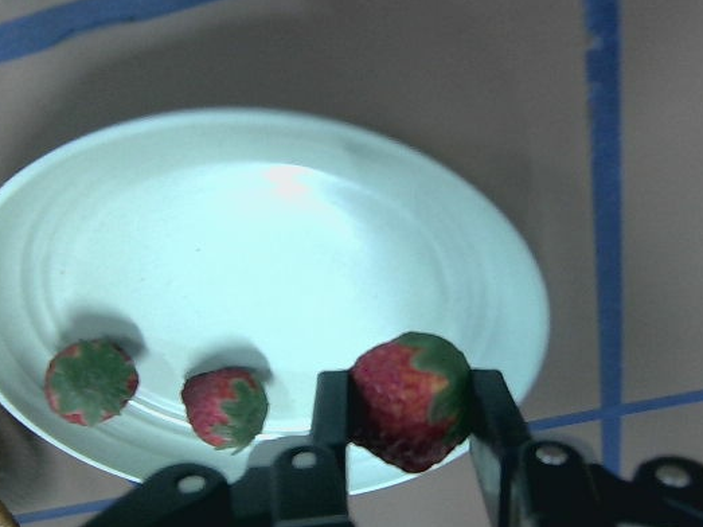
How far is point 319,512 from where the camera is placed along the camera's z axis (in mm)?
91

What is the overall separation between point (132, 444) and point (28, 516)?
0.13 m

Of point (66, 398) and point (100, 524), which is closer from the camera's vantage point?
point (100, 524)

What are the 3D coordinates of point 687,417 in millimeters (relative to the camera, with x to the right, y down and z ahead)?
(163, 75, 301)

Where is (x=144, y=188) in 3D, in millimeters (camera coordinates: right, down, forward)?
(-62, -22, 189)

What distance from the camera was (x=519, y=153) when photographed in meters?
0.19

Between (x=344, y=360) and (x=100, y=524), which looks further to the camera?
(x=344, y=360)

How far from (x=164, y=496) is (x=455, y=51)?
5.18 inches

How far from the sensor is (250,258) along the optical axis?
214 millimetres

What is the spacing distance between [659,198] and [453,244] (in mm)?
72

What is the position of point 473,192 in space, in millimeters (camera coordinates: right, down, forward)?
(34, -20, 174)

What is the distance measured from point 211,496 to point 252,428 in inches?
5.68

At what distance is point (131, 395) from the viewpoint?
23.9cm

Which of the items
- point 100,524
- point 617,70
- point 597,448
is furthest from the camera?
point 597,448

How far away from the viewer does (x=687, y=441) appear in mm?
317

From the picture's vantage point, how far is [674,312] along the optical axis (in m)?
0.25

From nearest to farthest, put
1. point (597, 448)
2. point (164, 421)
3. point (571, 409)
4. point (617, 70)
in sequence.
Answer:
point (617, 70) → point (164, 421) → point (571, 409) → point (597, 448)

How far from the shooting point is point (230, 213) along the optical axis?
0.653ft

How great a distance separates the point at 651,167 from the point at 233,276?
0.14 m

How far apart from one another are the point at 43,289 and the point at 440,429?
149mm

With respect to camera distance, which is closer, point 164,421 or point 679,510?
point 679,510

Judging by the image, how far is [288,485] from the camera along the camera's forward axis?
10.2 cm

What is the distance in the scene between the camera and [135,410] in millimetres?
264
